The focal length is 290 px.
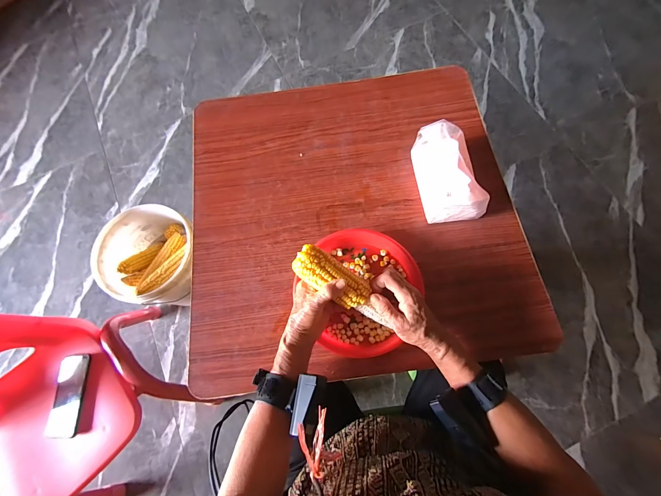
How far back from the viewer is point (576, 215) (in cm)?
109.1

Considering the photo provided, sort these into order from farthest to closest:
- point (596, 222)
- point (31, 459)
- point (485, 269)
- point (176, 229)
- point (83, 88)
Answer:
1. point (83, 88)
2. point (596, 222)
3. point (176, 229)
4. point (31, 459)
5. point (485, 269)

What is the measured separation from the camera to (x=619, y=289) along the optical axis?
3.299ft

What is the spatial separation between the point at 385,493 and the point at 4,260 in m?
1.310

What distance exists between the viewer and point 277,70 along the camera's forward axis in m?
1.304

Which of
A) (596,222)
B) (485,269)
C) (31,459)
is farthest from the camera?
(596,222)

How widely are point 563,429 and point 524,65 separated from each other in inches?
57.42

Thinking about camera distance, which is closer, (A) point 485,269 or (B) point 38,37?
(A) point 485,269

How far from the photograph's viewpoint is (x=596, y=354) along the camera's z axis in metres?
0.926

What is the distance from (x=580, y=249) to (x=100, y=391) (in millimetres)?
1450

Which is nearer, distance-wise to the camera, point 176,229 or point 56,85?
point 176,229

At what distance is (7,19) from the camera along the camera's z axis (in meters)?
1.427

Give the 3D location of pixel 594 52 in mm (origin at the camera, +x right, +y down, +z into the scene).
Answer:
(1273, -942, 1431)

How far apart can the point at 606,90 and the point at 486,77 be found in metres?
0.562

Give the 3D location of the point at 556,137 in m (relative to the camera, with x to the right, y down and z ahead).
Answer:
(0.937, -0.458, 1.227)

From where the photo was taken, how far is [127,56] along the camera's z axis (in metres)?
1.330

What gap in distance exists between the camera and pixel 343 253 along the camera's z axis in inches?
20.19

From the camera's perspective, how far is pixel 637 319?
3.180 feet

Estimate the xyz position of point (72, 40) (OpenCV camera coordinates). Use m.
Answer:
(-1.187, -0.954, 1.363)

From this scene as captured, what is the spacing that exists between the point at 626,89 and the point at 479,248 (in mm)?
1583

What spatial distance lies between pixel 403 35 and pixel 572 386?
1.537 m

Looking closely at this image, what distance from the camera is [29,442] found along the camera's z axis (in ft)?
1.865
